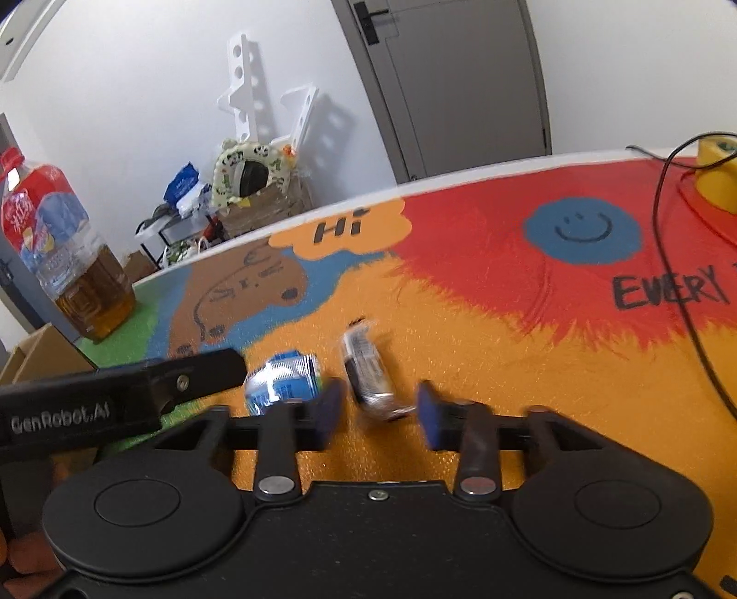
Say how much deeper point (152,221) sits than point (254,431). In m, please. Along the optical axis, point (152,221) is offset behind point (254,431) by 1.663 m.
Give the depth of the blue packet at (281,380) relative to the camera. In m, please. The range from the camera to the blue packet at (281,380) is 0.172 m.
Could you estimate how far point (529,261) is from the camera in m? From where the picture was taken, point (529,261) is about 0.216 m away.
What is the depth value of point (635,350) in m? In camera coordinates, point (635,350) has a depth of 0.143 m.
